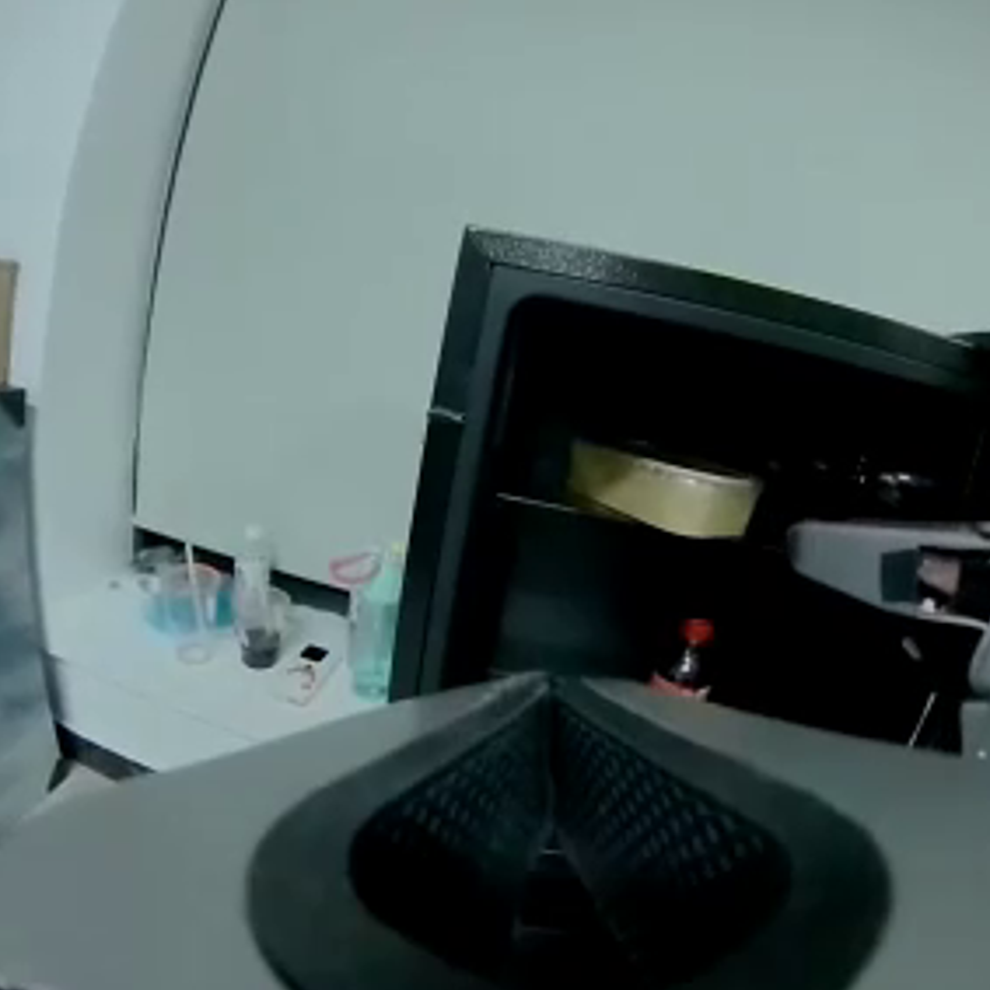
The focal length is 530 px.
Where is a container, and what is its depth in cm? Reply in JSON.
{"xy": [659, 488], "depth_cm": 37.4}
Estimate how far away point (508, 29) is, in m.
0.763
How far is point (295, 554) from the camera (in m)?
0.893
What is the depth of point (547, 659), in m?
0.621
